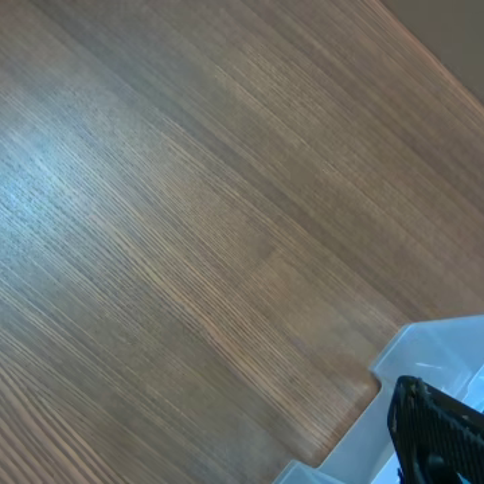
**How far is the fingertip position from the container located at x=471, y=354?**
0.28 meters

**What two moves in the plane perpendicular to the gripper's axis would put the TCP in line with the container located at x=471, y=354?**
0.19 meters to the right, 0.12 meters down

